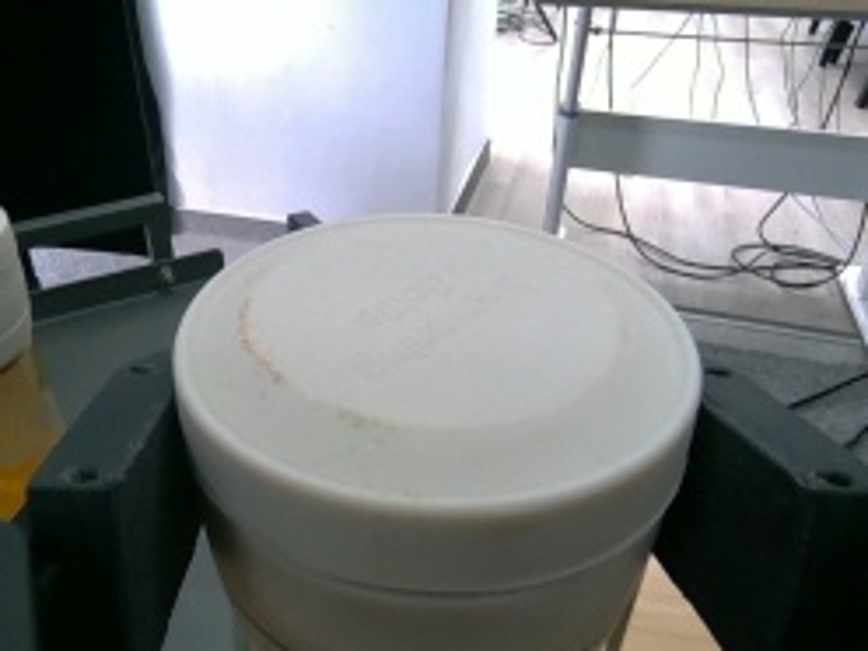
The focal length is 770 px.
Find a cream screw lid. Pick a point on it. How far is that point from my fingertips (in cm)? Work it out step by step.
Where the fingertips would meet: at (412, 402), depth ~ 11.2 cm
Cream screw lid: at (435, 411), depth ~ 7.0 cm
Ahead = object depth - fingertip depth = 7.0 - 11.2 = -4.2 cm
Right of the fingertips ~ -0.1 cm
Down from the fingertips ~ -0.2 cm
Distance = sqrt(ahead**2 + right**2 + down**2) = sqrt((-4.2)**2 + (-0.1)**2 + (-0.2)**2) = 4.2 cm
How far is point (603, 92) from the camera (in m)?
2.02
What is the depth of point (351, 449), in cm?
6.6
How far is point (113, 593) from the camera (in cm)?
6.9
